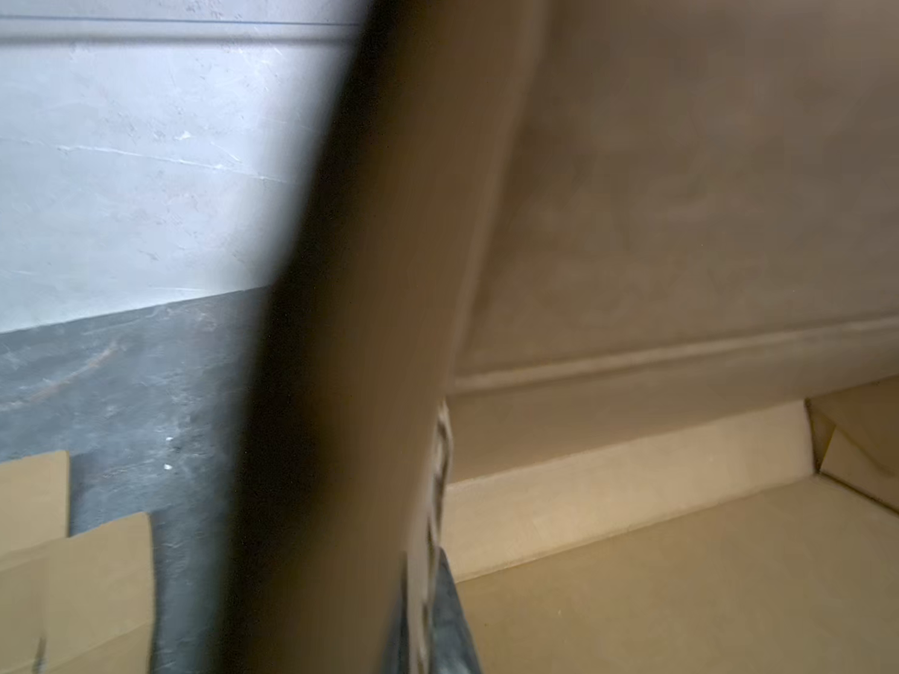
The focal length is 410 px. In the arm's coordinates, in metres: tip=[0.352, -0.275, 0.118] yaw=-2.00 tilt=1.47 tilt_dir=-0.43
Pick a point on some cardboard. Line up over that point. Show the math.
Cardboard: pixel (776, 607)
Going straight down, the gripper lands: below the image
Gap right in the image ≈ 0.163 m
Gap up in the image ≈ 0.040 m
Image right, in the arm's axes = (cos(yaw), sin(yaw)) = (cos(-2.00), sin(-2.00)) = (-0.416, -0.909)
Image up, in the arm's axes = (-sin(yaw), cos(yaw)) = (0.909, -0.416)
Move = gap right × image right + gap up × image up = 0.163 × (-0.416, -0.909) + 0.040 × (0.909, -0.416) = (-0.031, -0.165) m
Goal = tip + move = (0.352, -0.275) + (-0.031, -0.165) = (0.321, -0.440) m
Distance to move = √((-0.031)² + (-0.165)²) = 0.168 m
Lined up before moving (within 0.02 m)? 0.168 ≥ 0.02, so no
